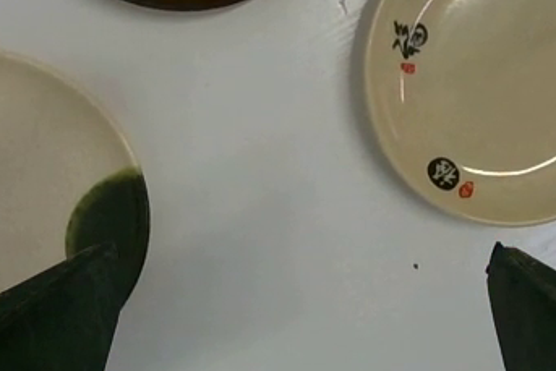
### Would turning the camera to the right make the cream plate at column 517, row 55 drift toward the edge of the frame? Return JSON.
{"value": "no"}

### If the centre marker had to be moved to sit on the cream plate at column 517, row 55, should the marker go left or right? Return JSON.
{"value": "right"}

